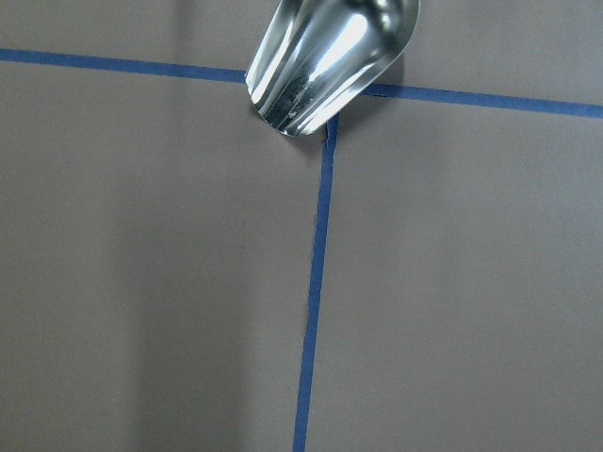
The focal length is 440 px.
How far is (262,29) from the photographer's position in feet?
1.167

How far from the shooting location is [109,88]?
357 millimetres

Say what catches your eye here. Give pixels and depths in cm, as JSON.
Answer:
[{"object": "metal scoop", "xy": [331, 56], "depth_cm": 33.1}]

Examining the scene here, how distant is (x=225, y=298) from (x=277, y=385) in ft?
0.274

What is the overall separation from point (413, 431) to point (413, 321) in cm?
9.1

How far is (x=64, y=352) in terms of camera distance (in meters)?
0.362

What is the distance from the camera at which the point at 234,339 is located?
0.360 m

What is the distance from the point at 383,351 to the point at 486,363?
85 mm

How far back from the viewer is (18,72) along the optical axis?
14.08 inches

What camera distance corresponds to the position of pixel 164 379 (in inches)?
14.22

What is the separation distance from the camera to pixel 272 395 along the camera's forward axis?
0.360 metres

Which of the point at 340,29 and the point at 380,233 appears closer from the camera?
the point at 340,29

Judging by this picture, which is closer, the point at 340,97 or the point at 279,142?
the point at 340,97

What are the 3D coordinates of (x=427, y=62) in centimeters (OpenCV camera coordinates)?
(10.1, -13.2, 35.5)

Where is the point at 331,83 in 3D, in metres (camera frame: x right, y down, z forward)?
(0.022, -0.108, 0.333)

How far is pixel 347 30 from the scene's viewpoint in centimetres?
32.9

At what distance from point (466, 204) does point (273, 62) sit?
192 mm
